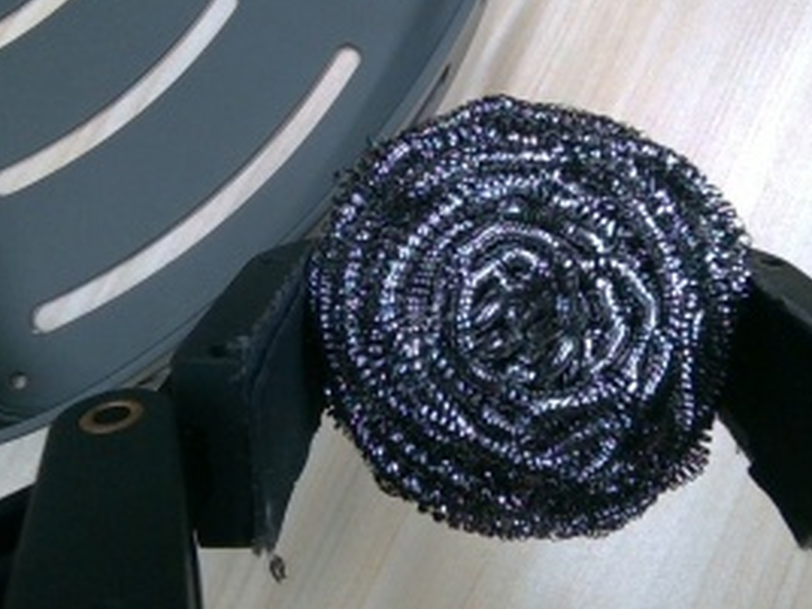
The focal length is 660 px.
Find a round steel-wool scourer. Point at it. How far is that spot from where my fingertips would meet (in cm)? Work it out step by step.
Where the fingertips would meet: at (510, 289), depth ≈ 11.4 cm
Round steel-wool scourer: at (531, 277), depth ≈ 8.0 cm
Ahead = object depth - fingertip depth = 8.0 - 11.4 = -3.4 cm
Right of the fingertips ≈ 0.0 cm
Down from the fingertips ≈ -0.4 cm
Total distance = √(ahead² + right² + down²) = √((-3.4)² + 0.0² + (-0.4)²) = 3.4 cm
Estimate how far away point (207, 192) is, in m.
0.187
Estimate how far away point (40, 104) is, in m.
0.188
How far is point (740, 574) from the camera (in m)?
0.184
